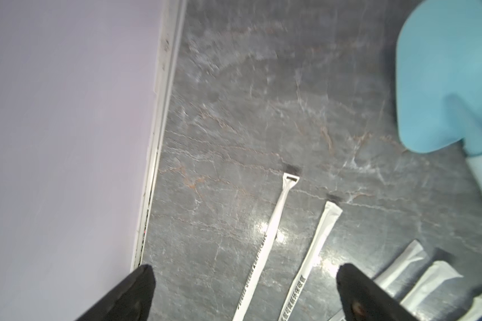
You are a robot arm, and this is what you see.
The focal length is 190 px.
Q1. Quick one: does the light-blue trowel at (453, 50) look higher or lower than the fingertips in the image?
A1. In the image, the light-blue trowel at (453, 50) appears higher than the fingertips.

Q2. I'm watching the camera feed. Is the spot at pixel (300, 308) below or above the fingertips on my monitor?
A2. The spot at pixel (300, 308) appears below the fingertips in the frame.

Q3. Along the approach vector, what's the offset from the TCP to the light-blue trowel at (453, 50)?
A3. 8.1 cm ahead.

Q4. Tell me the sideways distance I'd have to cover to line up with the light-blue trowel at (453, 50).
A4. 13.8 cm to the right.

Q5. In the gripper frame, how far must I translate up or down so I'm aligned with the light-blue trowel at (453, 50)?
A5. 9.6 cm up.

